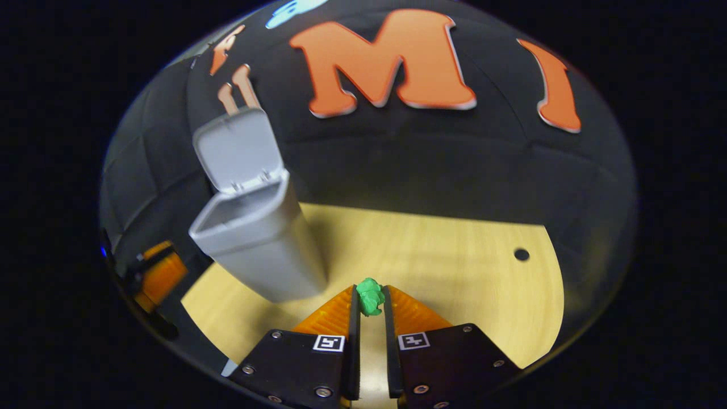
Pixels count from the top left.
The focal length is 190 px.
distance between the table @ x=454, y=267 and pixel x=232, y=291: 75.9 cm.
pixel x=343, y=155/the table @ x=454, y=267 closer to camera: The table @ x=454, y=267.
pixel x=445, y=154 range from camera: 42.2 cm.
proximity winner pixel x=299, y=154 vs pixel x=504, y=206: Pixel x=504, y=206.
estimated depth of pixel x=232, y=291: 48.5 cm.
